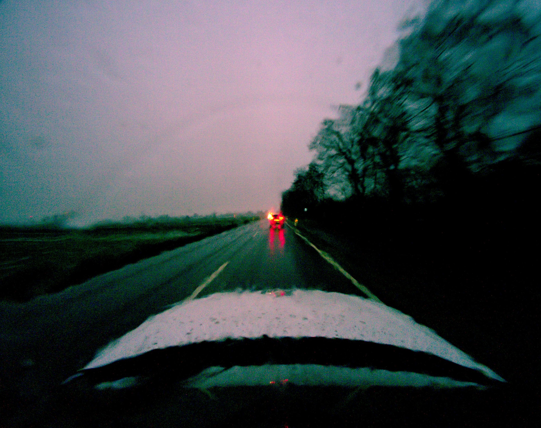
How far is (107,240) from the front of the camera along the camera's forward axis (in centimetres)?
3115

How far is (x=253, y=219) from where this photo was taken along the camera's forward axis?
51.2 meters

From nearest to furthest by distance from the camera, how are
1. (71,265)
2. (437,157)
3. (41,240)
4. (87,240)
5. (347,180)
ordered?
(437,157), (71,265), (347,180), (87,240), (41,240)

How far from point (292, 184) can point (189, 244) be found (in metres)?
39.1

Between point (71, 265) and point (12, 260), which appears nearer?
point (71, 265)

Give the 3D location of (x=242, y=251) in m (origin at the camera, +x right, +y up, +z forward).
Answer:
(-1.34, -1.58, 8.48)

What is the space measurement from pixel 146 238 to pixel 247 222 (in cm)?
1998

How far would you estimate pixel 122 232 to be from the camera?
134 feet

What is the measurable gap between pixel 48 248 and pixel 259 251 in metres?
32.3

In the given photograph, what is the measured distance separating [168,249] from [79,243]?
92.7 feet

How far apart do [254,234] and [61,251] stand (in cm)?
2153

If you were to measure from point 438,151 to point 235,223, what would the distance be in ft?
129

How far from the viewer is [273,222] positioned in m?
23.4

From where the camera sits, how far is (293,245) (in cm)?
953

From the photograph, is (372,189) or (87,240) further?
(87,240)

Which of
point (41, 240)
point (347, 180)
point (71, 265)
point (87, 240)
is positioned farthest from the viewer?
point (41, 240)

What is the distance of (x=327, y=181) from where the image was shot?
2794 centimetres

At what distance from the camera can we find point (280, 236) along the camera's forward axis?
2331 cm

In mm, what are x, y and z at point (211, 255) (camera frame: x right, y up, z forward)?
(-2484, -1645, 7946)

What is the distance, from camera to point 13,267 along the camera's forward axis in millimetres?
13674

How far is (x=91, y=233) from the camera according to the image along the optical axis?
42.5 meters

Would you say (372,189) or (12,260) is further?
(12,260)

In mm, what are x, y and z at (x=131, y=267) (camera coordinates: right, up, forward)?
(-4917, -1864, 6978)
